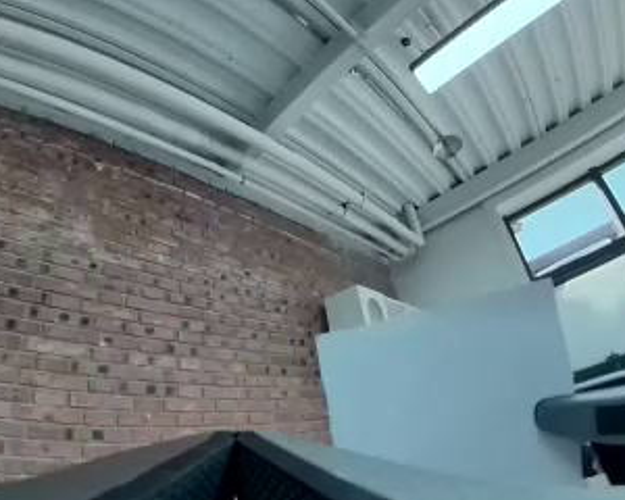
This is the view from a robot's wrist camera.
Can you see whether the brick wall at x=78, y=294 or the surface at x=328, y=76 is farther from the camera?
The surface at x=328, y=76.

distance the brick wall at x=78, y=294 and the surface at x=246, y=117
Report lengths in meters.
1.424 meters.

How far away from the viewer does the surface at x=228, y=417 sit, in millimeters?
1206 millimeters.

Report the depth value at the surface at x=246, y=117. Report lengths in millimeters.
1850 millimeters.

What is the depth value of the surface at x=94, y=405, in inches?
32.6 inches.

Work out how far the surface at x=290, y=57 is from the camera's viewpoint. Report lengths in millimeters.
1590 millimeters.

